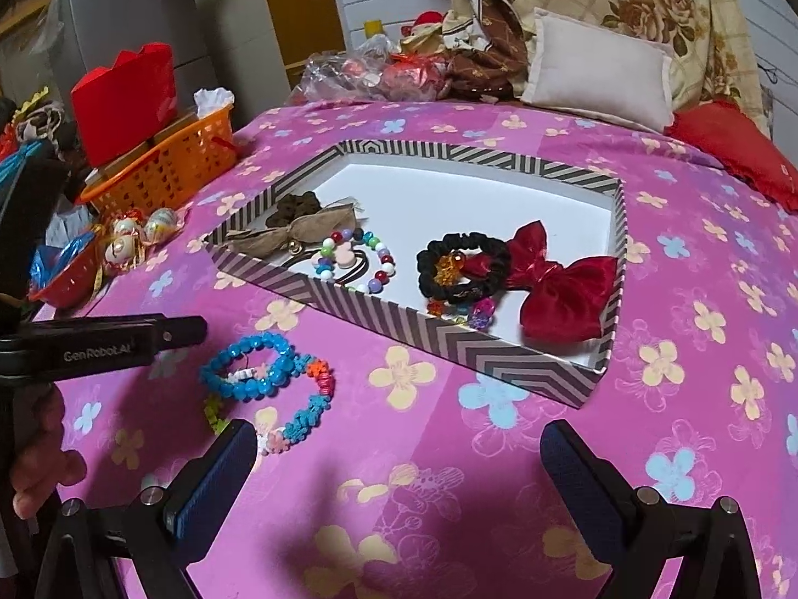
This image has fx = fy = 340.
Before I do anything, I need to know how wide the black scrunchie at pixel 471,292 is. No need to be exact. 6 centimeters
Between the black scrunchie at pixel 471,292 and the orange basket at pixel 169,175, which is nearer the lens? The black scrunchie
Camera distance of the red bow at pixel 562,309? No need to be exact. 17 centimeters
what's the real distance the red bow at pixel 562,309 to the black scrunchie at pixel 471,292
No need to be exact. 5 centimeters
